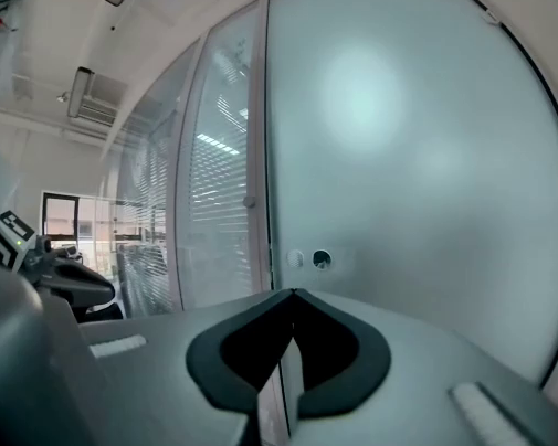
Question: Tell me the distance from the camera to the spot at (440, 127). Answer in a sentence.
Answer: It's roughly 8.4 in from the lens.

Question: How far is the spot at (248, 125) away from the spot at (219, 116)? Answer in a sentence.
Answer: I'd say 6.2 in.

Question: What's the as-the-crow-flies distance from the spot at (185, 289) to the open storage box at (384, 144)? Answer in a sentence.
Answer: The camera can't see the open storage box from here.

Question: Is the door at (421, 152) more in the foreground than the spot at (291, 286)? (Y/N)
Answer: Y

